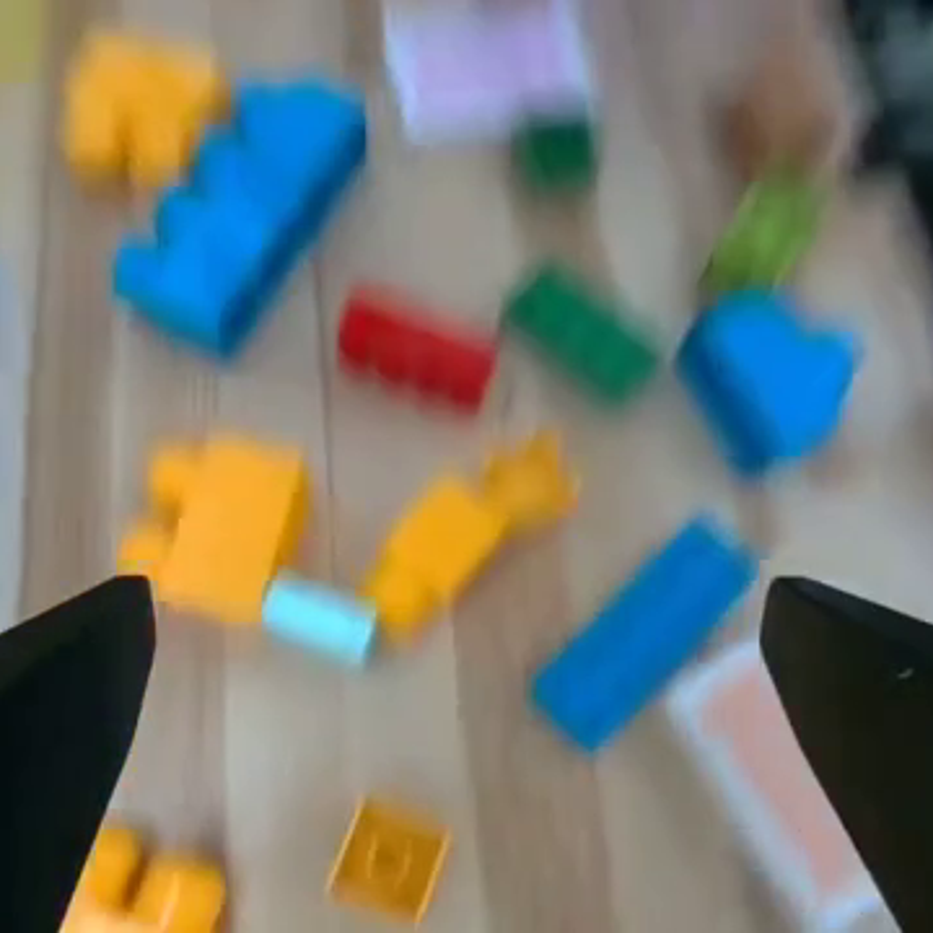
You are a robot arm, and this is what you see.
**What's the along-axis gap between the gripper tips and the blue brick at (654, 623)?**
17.7 cm

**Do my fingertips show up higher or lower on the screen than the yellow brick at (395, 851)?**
Higher

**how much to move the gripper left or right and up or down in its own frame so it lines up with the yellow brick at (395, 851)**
Left by 0.9 cm, down by 15.5 cm

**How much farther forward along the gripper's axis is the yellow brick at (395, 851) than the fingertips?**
12.0 cm

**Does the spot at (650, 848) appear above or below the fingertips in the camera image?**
Below

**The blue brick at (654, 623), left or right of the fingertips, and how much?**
Right by 8.7 cm

